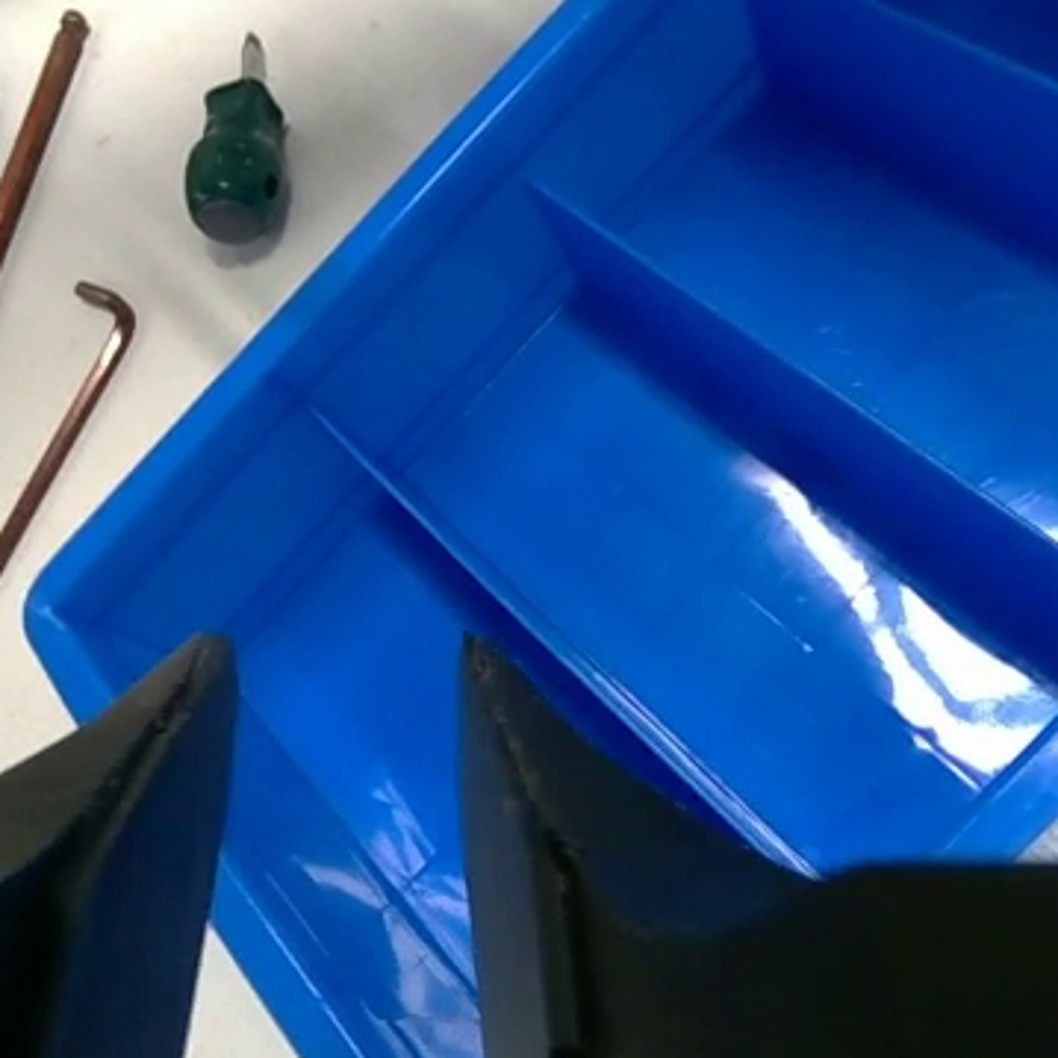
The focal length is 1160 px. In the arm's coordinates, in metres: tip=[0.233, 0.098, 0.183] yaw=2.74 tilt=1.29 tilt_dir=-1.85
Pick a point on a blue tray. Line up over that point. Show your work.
Blue tray: pixel (976, 157)
Spot straight below the gripper: (636, 826)
Gap right in the image ≈ 0.105 m
Gap up in the image ≈ 0.157 m
Image right, in the arm's axes = (cos(yaw), sin(yaw)) = (cos(2.74), sin(2.74)) = (-0.920, 0.391)
Image up, in the arm's axes = (-sin(yaw), cos(yaw)) = (-0.391, -0.920)
Move = gap right * image right + gap up * image up = 0.105 * (-0.920, 0.391) + 0.157 * (-0.391, -0.920) = (-0.158, -0.103) m
Goal = tip + move = (0.233, 0.098) + (-0.158, -0.103) = (0.075, -0.005) m
Distance to move = sqrt((-0.158)^2 + (-0.103)^2) = 0.189 m
Lined up before moving (within 0.02 m)? 0.189 >= 0.02, so no
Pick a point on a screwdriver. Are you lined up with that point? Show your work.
Screwdriver: pixel (237, 163)
Spot straight below the gripper: (636, 826)
Gap right in the image ≈ -0.113 m
Gap up in the image ≈ 0.222 m
Image right, in the arm's axes = (cos(yaw), sin(yaw)) = (cos(2.74), sin(2.74)) = (-0.920, 0.391)
Image up, in the arm's axes = (-sin(yaw), cos(yaw)) = (-0.391, -0.920)
Move = gap right * image right + gap up * image up = -0.113 * (-0.920, 0.391) + 0.222 * (-0.391, -0.920) = (0.017, -0.248) m
Goal = tip + move = (0.233, 0.098) + (0.017, -0.248) = (0.250, -0.150) m
Distance to move = sqrt(0.017^2 + (-0.248)^2) = 0.249 m
Lined up (within 0.02 m)? 0.249 >= 0.02, so no
